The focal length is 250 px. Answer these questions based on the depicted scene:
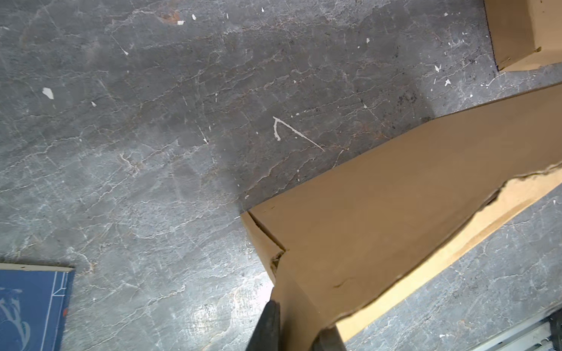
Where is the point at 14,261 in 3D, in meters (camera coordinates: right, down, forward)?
(-0.223, 0.068, 0.228)

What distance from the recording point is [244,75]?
0.273 meters

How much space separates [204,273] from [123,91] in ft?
0.596

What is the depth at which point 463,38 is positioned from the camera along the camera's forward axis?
348mm

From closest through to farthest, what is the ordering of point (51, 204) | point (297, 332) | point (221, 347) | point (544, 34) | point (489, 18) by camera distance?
point (297, 332), point (51, 204), point (221, 347), point (544, 34), point (489, 18)

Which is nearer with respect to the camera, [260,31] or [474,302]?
[260,31]

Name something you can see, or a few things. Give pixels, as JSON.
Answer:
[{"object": "box", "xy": [404, 206]}]

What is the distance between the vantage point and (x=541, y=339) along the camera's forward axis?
38.4cm

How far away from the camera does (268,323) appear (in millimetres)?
81

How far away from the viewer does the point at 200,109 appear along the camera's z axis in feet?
0.860

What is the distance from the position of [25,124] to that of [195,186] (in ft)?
0.481

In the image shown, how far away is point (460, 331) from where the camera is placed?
34.5 centimetres

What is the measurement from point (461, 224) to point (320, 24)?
0.277 m

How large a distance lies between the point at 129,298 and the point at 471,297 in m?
0.430

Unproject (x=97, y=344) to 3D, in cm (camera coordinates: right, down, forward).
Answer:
(-16.5, 14.2, 24.2)

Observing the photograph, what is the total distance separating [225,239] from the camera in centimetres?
26.8

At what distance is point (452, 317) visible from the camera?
1.120 ft
